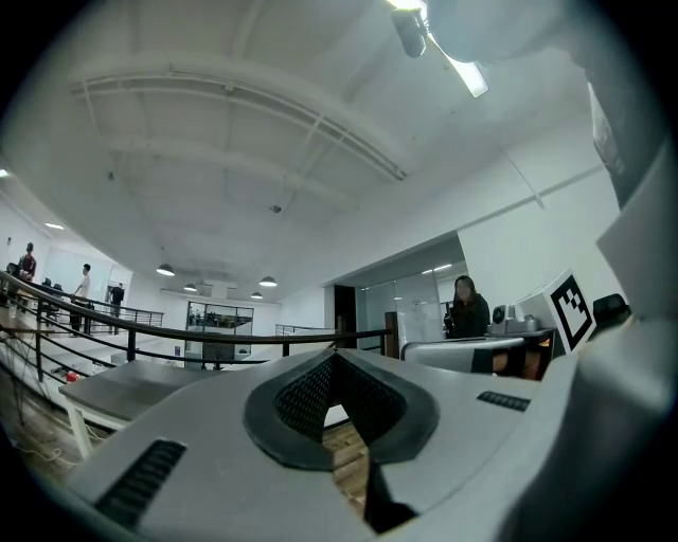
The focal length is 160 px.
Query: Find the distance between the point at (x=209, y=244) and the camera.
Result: Approx. 4.73 metres
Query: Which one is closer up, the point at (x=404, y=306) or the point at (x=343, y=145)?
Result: The point at (x=343, y=145)
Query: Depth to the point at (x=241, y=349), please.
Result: Approx. 7.38 metres
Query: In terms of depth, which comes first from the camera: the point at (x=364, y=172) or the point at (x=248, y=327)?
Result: The point at (x=364, y=172)
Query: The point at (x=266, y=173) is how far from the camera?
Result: Approx. 2.42 metres
